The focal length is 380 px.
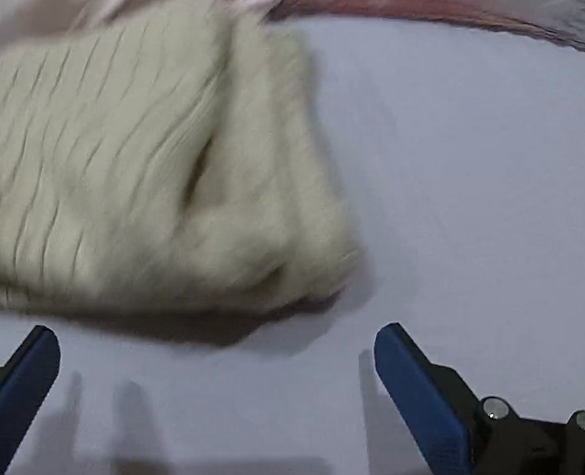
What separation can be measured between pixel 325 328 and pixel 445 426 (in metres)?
0.062

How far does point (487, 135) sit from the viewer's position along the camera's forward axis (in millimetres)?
197

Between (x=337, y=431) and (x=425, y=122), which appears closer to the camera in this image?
(x=337, y=431)

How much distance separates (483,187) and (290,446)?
14.5cm

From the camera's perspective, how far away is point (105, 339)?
0.120 m

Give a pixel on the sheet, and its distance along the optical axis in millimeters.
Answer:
(499,204), 168 millimeters

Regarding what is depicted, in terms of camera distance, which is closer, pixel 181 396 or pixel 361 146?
pixel 181 396

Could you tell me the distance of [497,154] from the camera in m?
0.188

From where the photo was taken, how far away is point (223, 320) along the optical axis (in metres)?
0.130

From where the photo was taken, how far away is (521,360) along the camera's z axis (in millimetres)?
124

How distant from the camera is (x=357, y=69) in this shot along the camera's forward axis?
0.222 meters

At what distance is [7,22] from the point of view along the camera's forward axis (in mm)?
236

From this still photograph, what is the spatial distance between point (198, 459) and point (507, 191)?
180 millimetres

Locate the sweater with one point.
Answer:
(108, 185)

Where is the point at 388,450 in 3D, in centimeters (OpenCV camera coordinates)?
(3.3, 6.7, 10.7)

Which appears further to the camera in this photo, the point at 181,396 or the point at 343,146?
the point at 343,146

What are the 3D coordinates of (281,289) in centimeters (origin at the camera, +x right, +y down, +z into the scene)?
(-0.3, 1.6, 11.7)

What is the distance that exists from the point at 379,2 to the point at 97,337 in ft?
1.032

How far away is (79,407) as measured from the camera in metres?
0.105
